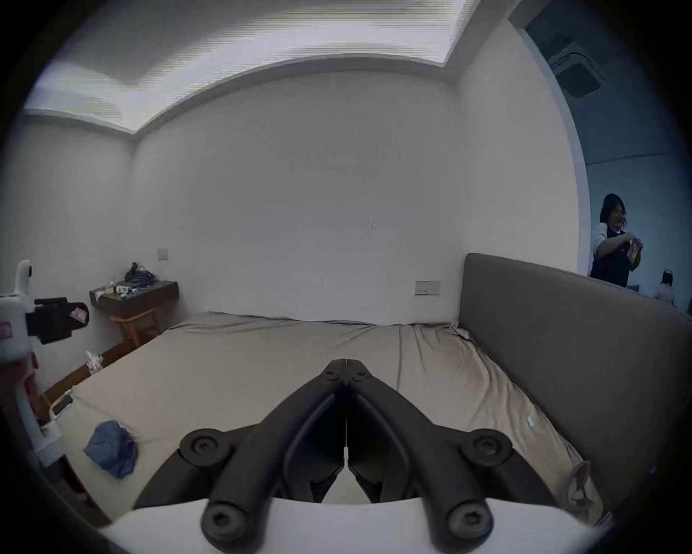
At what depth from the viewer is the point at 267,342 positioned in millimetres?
1062

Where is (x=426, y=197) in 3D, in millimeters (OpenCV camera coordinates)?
(511, -510, 1173)

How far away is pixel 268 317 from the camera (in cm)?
139.8

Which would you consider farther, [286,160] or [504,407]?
[286,160]

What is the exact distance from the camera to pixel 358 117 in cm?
109.0

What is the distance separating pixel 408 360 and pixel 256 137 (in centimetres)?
169.4

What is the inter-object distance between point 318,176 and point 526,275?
1246 mm

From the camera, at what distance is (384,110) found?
106.7 cm

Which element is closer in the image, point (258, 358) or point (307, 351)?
point (258, 358)

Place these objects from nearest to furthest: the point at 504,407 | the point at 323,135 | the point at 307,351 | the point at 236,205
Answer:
the point at 504,407
the point at 307,351
the point at 323,135
the point at 236,205

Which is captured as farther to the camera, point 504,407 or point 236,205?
point 236,205

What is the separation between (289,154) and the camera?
3.825 ft

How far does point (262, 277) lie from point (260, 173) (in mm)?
721

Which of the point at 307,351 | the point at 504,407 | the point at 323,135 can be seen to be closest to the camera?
the point at 504,407

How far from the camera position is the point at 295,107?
108.9cm

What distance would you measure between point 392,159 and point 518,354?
4.141 ft

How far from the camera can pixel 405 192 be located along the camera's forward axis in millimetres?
1177

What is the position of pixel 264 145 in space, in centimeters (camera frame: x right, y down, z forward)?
(-56.2, -91.0, 115.8)

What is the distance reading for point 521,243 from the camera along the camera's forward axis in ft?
2.351

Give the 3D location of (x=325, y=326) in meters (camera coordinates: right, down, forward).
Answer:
(-0.131, 0.319, 1.317)

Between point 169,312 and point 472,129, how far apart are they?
2893 millimetres

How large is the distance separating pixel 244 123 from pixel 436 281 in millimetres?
1801

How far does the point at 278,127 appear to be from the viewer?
44.37 inches
